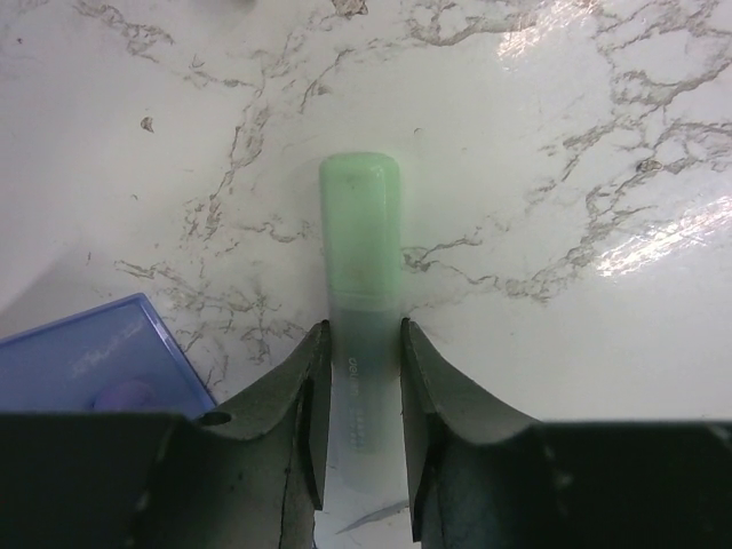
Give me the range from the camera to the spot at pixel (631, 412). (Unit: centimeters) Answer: 14.0 cm
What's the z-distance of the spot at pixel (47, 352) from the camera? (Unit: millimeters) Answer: 139 mm
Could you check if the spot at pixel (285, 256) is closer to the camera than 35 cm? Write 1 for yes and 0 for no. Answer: 1
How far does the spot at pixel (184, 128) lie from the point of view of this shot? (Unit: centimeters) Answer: 15.4 cm
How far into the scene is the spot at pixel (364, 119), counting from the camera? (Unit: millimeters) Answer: 137 mm
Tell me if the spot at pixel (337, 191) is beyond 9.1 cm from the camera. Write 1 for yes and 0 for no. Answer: 1
